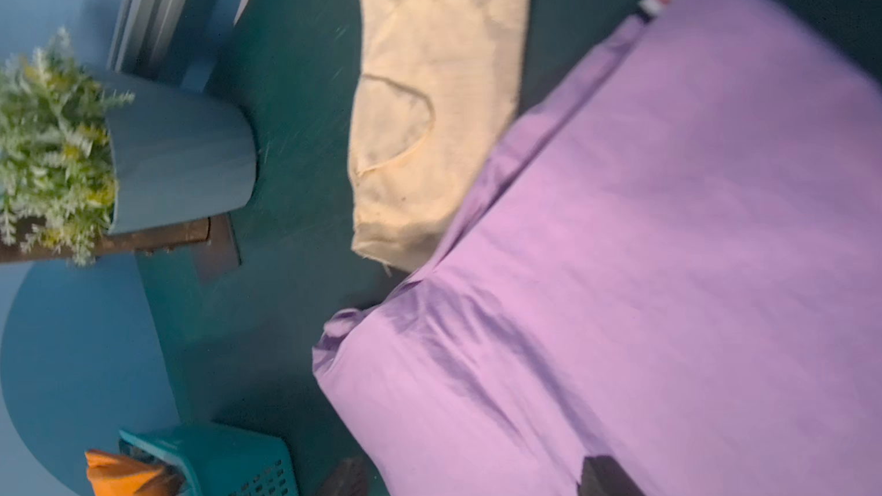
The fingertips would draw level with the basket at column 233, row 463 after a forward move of 214 mm.
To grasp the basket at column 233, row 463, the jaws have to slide left.
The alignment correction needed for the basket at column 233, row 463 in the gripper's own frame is 238 mm to the left and 258 mm down.
